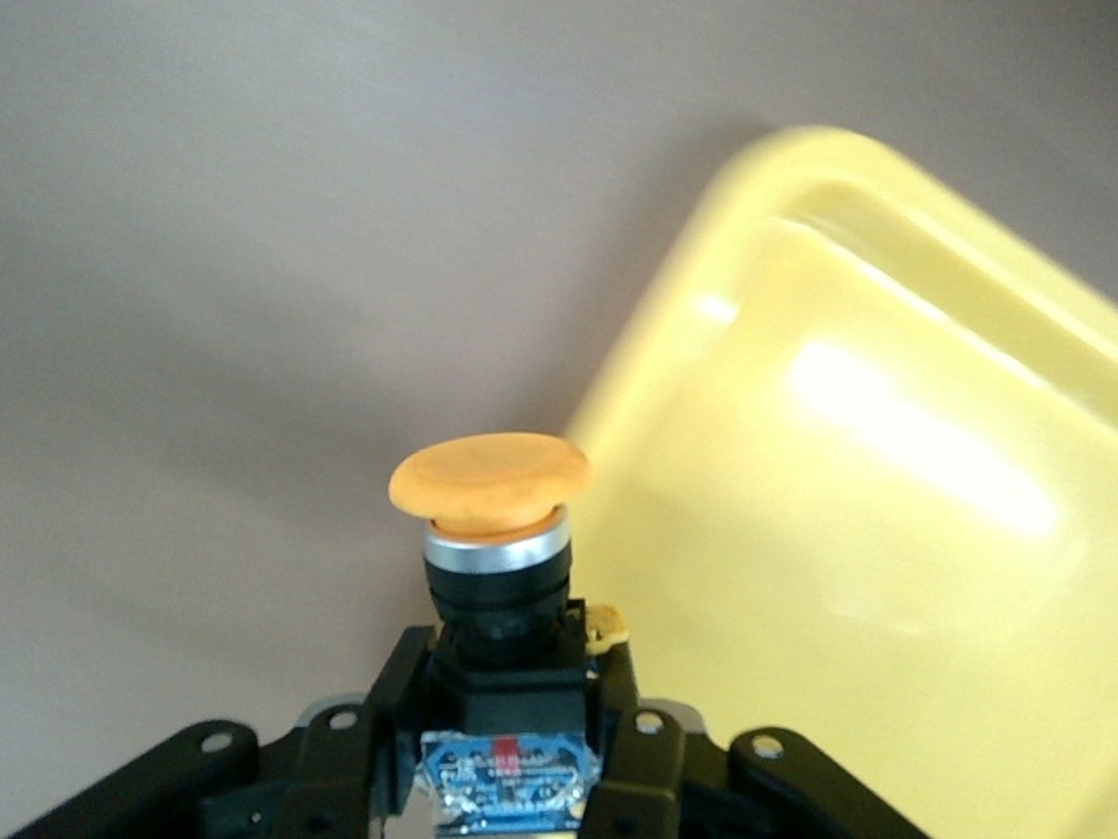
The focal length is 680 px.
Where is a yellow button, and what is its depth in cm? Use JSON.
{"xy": [483, 485], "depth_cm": 13.1}
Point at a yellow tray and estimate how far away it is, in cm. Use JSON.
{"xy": [844, 427], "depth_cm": 24.9}
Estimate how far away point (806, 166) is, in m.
0.199
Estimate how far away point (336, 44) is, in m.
0.208
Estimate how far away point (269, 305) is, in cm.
22.5
